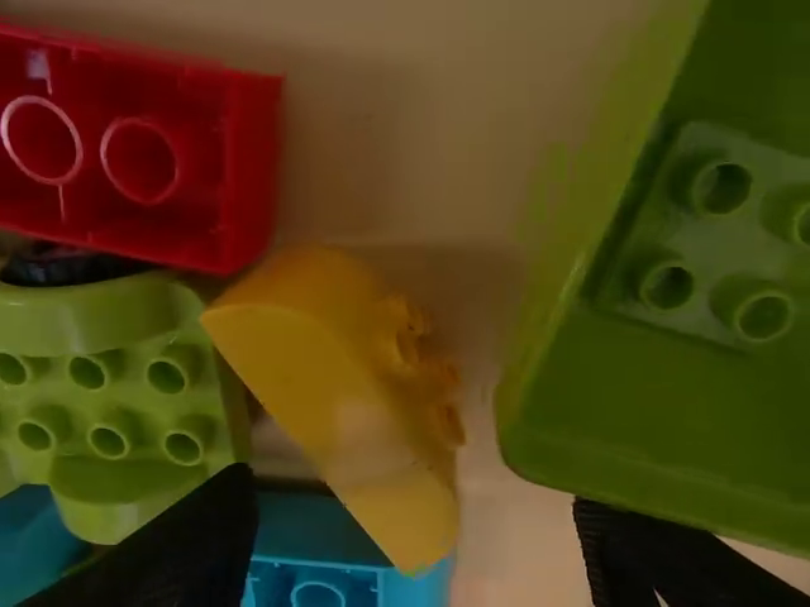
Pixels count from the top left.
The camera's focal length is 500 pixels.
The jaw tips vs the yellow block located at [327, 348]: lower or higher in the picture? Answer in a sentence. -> The jaw tips are lower in the picture.
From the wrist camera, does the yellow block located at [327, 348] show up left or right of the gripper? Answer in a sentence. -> Measured against the claw, the yellow block located at [327, 348] lies left.
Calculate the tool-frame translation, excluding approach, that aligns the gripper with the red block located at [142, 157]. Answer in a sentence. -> Aligning the claw with the red block located at [142, 157] in gripper coordinates takes 4.6cm to the left and 5.9cm up.
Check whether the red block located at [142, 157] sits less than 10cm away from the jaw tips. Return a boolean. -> True
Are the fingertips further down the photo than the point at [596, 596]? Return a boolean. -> False.
